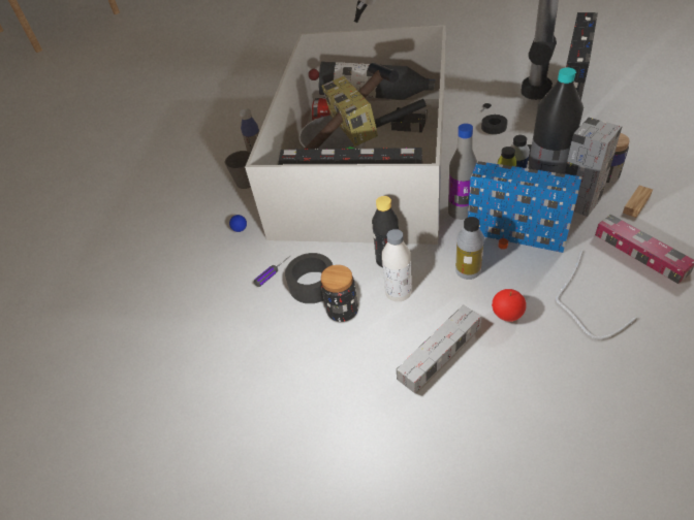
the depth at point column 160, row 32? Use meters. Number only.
2.22
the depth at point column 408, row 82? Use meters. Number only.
1.50
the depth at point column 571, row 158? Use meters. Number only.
1.20
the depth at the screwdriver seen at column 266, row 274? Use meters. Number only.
1.23
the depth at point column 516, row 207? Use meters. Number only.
1.17
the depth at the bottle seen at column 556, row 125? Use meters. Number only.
1.16
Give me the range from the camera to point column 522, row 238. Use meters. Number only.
1.23
